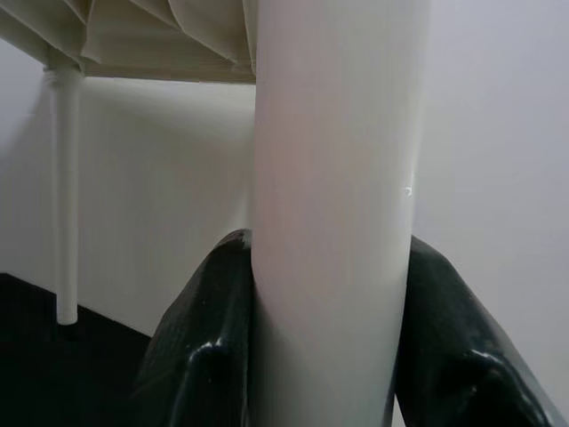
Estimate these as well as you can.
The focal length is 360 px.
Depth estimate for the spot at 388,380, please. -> 68 mm.
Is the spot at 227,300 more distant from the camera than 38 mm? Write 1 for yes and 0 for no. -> 1
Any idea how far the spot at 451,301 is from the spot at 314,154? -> 35 mm.
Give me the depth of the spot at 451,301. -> 61 mm.
